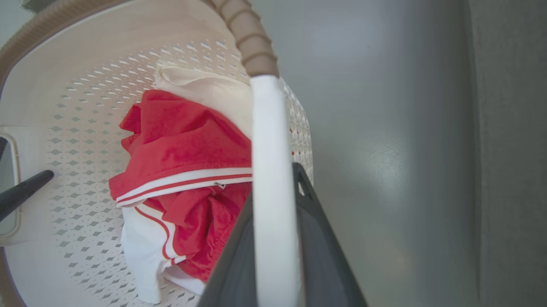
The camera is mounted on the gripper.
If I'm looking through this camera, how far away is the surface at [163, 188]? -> About 151 mm.
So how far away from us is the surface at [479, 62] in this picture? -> About 171 mm.
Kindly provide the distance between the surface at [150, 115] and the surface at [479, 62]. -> About 284 mm.
